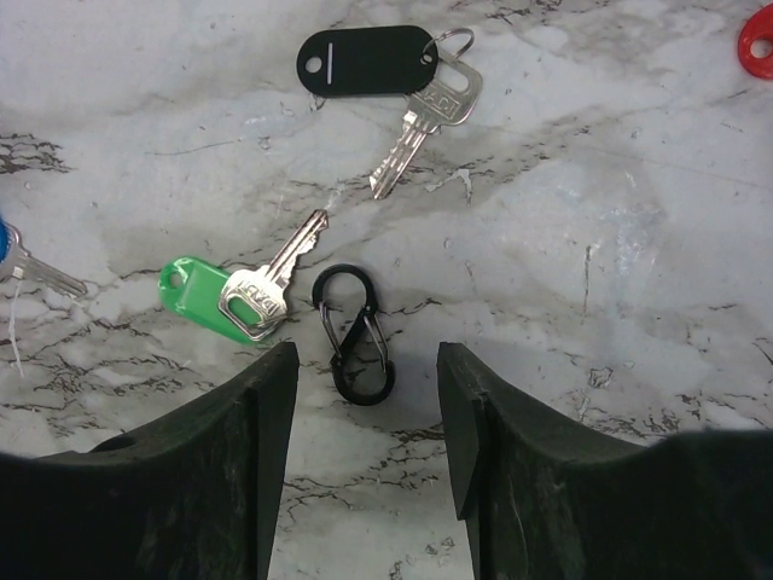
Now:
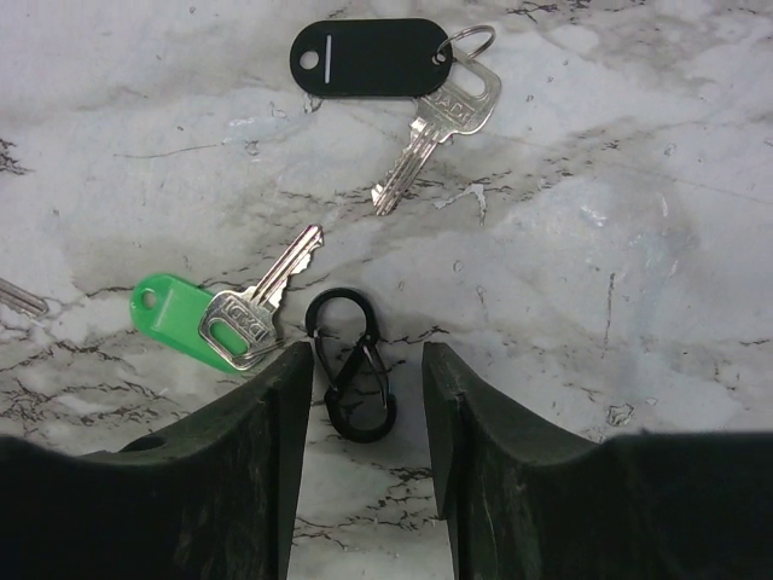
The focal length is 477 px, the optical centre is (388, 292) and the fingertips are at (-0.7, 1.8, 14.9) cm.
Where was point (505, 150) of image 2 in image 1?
[487, 138]
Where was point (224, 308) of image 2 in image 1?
[240, 285]
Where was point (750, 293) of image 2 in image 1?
[716, 261]
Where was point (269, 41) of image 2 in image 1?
[279, 50]
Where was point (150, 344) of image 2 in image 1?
[175, 320]
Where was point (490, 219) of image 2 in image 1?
[476, 200]
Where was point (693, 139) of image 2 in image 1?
[657, 123]
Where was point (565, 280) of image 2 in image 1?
[545, 254]
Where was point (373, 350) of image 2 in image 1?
[373, 321]
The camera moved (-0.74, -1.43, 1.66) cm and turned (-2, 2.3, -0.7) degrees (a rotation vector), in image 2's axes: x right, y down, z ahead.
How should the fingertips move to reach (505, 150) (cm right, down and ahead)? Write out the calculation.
Same point in image 1: (487, 138)
Lens distortion: small
Corrected for the turn = (487, 138) rotated by (2, -2.3, 0.7) degrees = (470, 122)
Disparity in x = 470 - 505 = -35 px
Pixels from centre = 470 - 388 = 82 px
Depth = (focal length × move right - pixels from centre × move ahead) / disparity = (477 × (-0.74) - 82 × 1.66) / (-35) = (-352.98 - 136.12) / (-35) = -489.1 / (-35) = 14.0 cm
Right of the camera = (x - centre x) × depth / focal length = (505 - 388) × 14.0 / 477 = 3.4 cm
Down from the camera = (y - centre y) × depth / focal length = (150 - 292) × 14.0 / 477 = -4.2 cm
Offset = (right, down, depth) - fingertips = (3.4, -4.2, 14.0) - (-0.7, 1.8, 14.9) = (4.1, -6.0, -0.9) cm
Between the fingers? no
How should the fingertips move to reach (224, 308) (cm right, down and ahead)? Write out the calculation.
Same point in image 1: (240, 285)
Lens distortion: small
Corrected for the turn = (240, 285) rotated by (2, -2.3, 0.7) degrees = (219, 266)
Disparity in y = 266 - 308 = -42 px
Pixels from centre = 266 - 292 = -26 px
Depth = (focal length × move down - pixels from centre × move ahead) / disparity = (477 × (-1.43) - (-26) × 1.66) / (-42) = (-682.11 - (-43.16)) / (-42) = -638.95 / (-42) = 15.2 cm
Right of the camera = (x - centre x) × depth / focal length = (224 - 388) × 15.2 / 477 = -5.2 cm
Down from the camera = (y - centre y) × depth / focal length = (308 - 292) × 15.2 / 477 = 0.5 cm
Offset = (right, down, depth) - fingertips = (-5.2, 0.5, 15.2) - (-0.7, 1.8, 14.9) = (-4.5, -1.3, 0.3) cm
Between the fingers? maybe
